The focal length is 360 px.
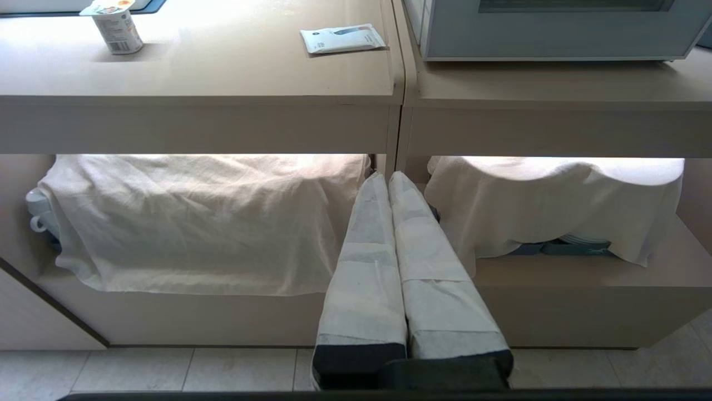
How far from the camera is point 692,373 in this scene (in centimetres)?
109.5

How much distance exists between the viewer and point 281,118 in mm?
495

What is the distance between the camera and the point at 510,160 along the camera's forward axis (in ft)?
2.52

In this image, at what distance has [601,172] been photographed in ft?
2.41

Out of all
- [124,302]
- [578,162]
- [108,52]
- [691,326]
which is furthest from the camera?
[691,326]

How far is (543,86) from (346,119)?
0.27 m

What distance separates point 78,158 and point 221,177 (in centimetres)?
33.7

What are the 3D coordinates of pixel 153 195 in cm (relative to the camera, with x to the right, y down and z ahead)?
(-44.9, -1.7, 79.3)

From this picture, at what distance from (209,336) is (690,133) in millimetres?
1160

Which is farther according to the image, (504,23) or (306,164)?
(306,164)

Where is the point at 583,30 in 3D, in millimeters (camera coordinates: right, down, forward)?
(307, -235, 491)

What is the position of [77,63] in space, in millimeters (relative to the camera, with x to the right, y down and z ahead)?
(-414, -207, 532)

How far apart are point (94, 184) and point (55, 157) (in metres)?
0.18

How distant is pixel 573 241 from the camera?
87.8 cm

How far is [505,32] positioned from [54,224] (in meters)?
0.98

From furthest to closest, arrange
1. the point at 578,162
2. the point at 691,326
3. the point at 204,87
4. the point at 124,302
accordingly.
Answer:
1. the point at 691,326
2. the point at 124,302
3. the point at 578,162
4. the point at 204,87

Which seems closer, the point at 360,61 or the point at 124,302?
the point at 360,61

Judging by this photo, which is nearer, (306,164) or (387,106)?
(387,106)

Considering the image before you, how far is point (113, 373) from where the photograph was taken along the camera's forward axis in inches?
42.40

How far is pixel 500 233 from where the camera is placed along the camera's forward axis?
2.687ft

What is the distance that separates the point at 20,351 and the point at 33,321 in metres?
0.30

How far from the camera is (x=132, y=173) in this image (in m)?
0.81

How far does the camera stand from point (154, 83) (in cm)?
48.9
